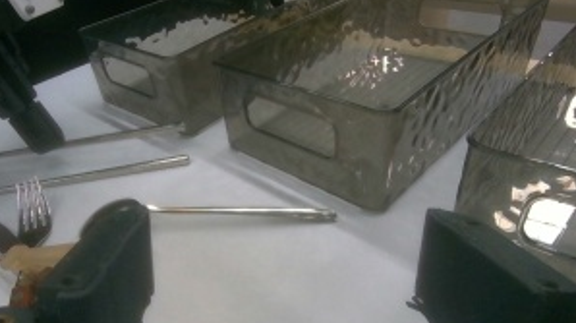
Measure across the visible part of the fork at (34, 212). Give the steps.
Actual size ≈ 2.6 cm
Edge pixels: (19, 213), (52, 211)
Size in the image = √((52 - 19)² + (213 - 211)²) = 33 px
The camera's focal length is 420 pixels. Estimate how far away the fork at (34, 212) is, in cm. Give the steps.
Distance = focal length × actual size / size in the image = 420 × 2.6 / 33 = 33.1 cm
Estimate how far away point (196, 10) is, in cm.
51.6
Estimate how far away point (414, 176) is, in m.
0.294
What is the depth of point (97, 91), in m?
0.486
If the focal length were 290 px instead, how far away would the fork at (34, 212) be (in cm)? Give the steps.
Distance = focal length × actual size / size in the image = 290 × 2.6 / 33 = 22.8 cm
